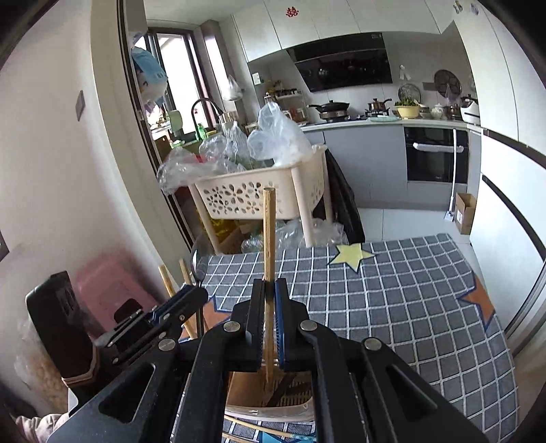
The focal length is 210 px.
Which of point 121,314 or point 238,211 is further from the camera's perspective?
point 121,314

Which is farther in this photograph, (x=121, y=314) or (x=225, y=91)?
(x=225, y=91)

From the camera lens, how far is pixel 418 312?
28.6 centimetres

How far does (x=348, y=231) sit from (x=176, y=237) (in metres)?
0.600

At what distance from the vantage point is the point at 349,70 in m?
1.405

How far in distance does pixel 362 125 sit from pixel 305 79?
0.847 meters

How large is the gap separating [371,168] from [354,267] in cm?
136.8

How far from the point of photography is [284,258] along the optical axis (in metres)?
0.545

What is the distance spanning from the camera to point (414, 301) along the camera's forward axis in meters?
0.310

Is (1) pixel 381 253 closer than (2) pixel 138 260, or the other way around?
(1) pixel 381 253

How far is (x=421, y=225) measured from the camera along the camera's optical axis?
1288 mm

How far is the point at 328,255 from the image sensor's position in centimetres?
50.5

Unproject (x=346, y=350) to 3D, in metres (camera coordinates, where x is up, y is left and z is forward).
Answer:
(-0.044, -0.029, 0.065)

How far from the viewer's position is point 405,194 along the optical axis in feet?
4.756

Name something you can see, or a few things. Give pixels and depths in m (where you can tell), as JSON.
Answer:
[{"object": "slatted holder", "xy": [283, 392]}, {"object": "single wooden chopstick", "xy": [268, 238], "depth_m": 0.127}]

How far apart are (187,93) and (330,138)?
1388 mm

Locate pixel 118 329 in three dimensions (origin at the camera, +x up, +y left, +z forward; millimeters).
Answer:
(-97, 149, 156)

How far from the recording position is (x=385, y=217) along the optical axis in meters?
1.508
